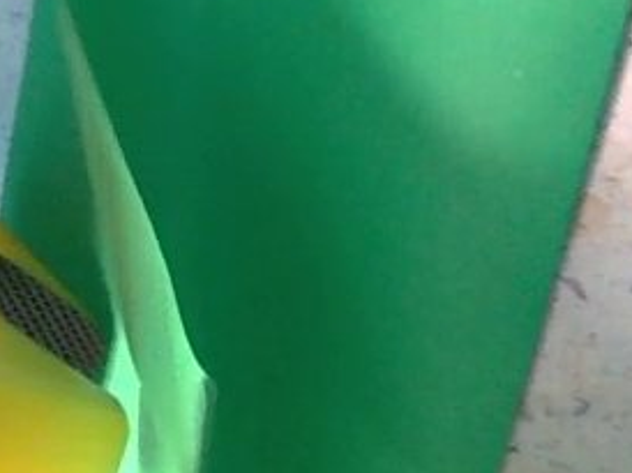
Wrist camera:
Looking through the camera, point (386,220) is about 0.108m away.
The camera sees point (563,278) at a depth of 0.098m.
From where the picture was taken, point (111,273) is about 0.135m away.
